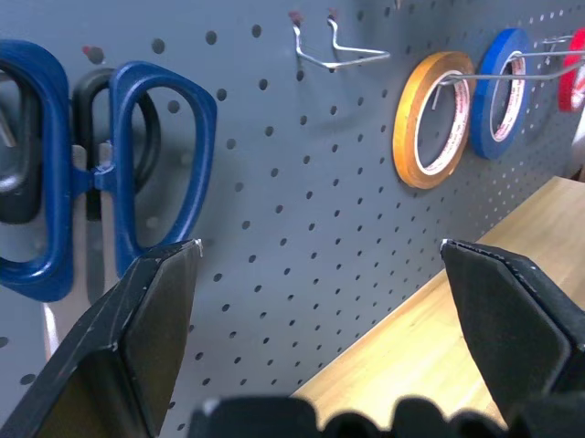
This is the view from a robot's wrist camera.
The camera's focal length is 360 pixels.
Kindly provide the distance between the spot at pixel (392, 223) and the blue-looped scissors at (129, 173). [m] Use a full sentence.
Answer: Taking depth into account, the spot at pixel (392, 223) and the blue-looped scissors at (129, 173) are 0.241 m apart.
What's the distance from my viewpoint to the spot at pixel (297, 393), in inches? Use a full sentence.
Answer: In this image, the depth of the spot at pixel (297, 393) is roughly 12.2 in.
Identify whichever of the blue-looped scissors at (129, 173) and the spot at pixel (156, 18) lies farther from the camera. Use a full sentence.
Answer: Of the blue-looped scissors at (129, 173) and the spot at pixel (156, 18), the more remote from the camera is the spot at pixel (156, 18).
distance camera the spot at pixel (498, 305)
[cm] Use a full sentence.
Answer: The spot at pixel (498, 305) lies at roughly 8.0 cm from the camera.
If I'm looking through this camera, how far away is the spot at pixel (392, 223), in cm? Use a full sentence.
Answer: From the lens, the spot at pixel (392, 223) is about 31.1 cm away.
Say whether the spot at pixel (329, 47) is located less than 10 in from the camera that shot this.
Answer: Yep
